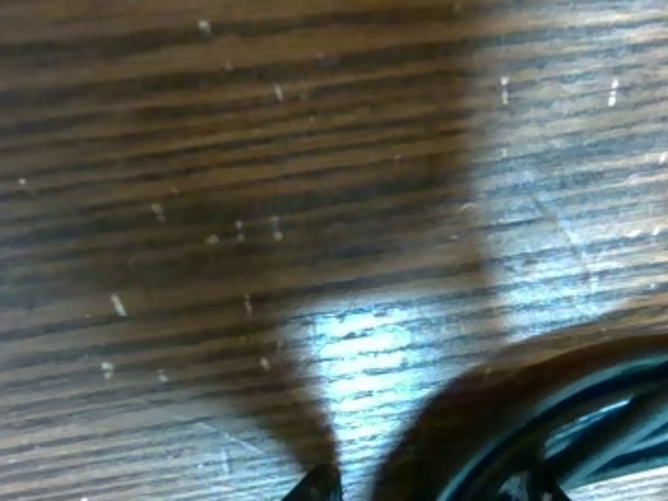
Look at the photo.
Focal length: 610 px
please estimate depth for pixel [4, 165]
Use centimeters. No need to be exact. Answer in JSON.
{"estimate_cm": 7}
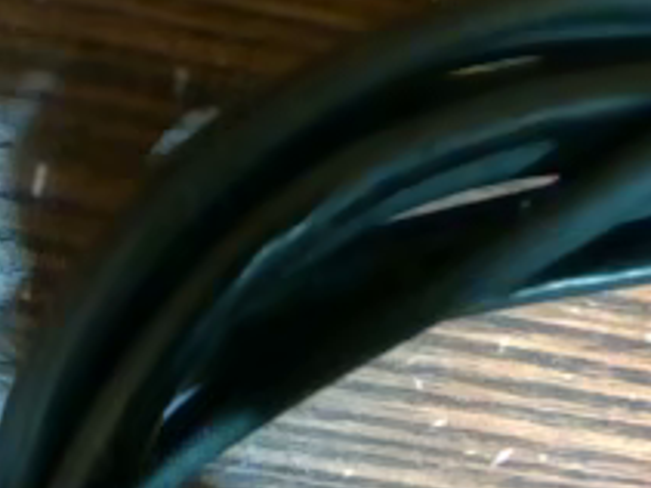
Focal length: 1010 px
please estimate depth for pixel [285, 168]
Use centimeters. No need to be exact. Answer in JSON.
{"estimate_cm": 8}
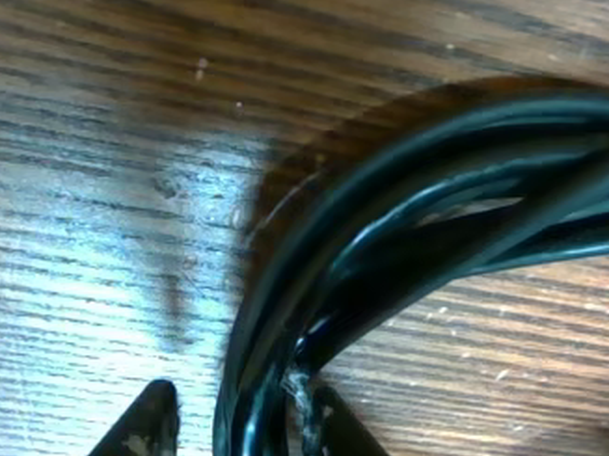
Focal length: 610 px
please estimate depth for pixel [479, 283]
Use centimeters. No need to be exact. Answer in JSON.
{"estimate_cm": 10}
